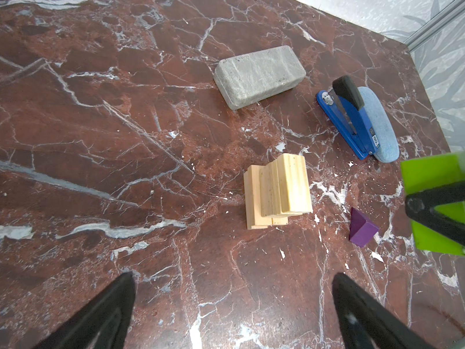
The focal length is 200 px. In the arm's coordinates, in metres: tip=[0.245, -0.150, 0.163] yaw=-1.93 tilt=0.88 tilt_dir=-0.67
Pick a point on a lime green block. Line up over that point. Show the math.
Lime green block: pixel (433, 171)
Spot straight below the gripper: (186, 267)
Gap right in the picture ≈ 0.131 m
Gap up in the picture ≈ 0.061 m
Picture right, in the arm's axes = (cos(yaw), sin(yaw)) = (cos(-1.93), sin(-1.93)) = (-0.352, -0.936)
Picture up, in the arm's axes = (-sin(yaw), cos(yaw)) = (0.936, -0.352)
Move = gap right * picture right + gap up * picture up = 0.131 * (-0.352, -0.936) + 0.061 * (0.936, -0.352) = (0.011, -0.144) m
Goal = tip + move = (0.245, -0.150) + (0.011, -0.144) = (0.256, -0.294) m
Length of the move = sqrt(0.011^2 + (-0.144)^2) = 0.144 m
Lined up already (within 0.02 m)? 0.144 >= 0.02, so no
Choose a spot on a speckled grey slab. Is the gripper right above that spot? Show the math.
Speckled grey slab: pixel (250, 76)
Spot straight below the gripper: (186, 267)
Gap right in the picture ≈ 0.072 m
Gap up in the picture ≈ 0.253 m
Picture right, in the arm's axes = (cos(yaw), sin(yaw)) = (cos(-1.93), sin(-1.93)) = (-0.352, -0.936)
Picture up, in the arm's axes = (-sin(yaw), cos(yaw)) = (0.936, -0.352)
Move = gap right * picture right + gap up * picture up = 0.072 * (-0.352, -0.936) + 0.253 * (0.936, -0.352) = (0.211, -0.156) m
Goal = tip + move = (0.245, -0.150) + (0.211, -0.156) = (0.456, -0.306) m
Length of the move = sqrt(0.211^2 + (-0.156)^2) = 0.262 m
Lined up (within 0.02 m)? 0.262 >= 0.02, so no
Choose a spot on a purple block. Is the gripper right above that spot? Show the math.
Purple block: pixel (363, 229)
Spot straight below the gripper: (186, 267)
Gap right in the picture ≈ 0.274 m
Gap up in the picture ≈ 0.046 m
Picture right, in the arm's axes = (cos(yaw), sin(yaw)) = (cos(-1.93), sin(-1.93)) = (-0.352, -0.936)
Picture up, in the arm's axes = (-sin(yaw), cos(yaw)) = (0.936, -0.352)
Move = gap right * picture right + gap up * picture up = 0.274 * (-0.352, -0.936) + 0.046 * (0.936, -0.352) = (-0.053, -0.273) m
Goal = tip + move = (0.245, -0.150) + (-0.053, -0.273) = (0.192, -0.423) m
Length of the move = sqrt((-0.053)^2 + (-0.273)^2) = 0.278 m
Lined up (within 0.02 m)? 0.278 >= 0.02, so no
